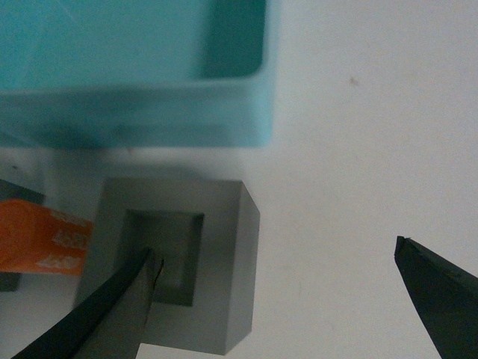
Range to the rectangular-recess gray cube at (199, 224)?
The depth at the rectangular-recess gray cube at (199, 224) is 18.1 centimetres.
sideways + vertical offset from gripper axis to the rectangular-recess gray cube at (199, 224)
In the tool frame, pointing the fingers straight at the rectangular-recess gray cube at (199, 224) calls for a shift of 3.2 centimetres left and 4.3 centimetres down.
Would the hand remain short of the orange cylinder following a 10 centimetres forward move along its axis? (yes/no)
No.
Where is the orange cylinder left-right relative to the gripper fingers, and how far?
Centering the tool tip on the orange cylinder calls for a sideways translation of 13.6 centimetres left.
